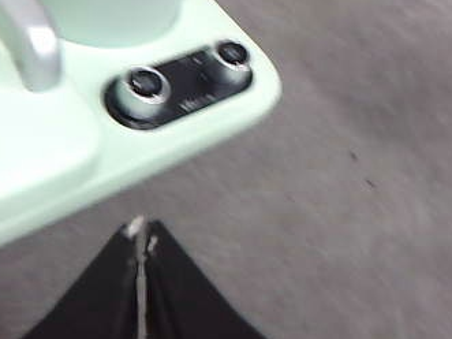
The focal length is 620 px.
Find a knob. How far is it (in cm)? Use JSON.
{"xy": [141, 89], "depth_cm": 41.2}
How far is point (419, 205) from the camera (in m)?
0.518
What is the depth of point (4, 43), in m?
0.378
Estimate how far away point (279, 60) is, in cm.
59.3
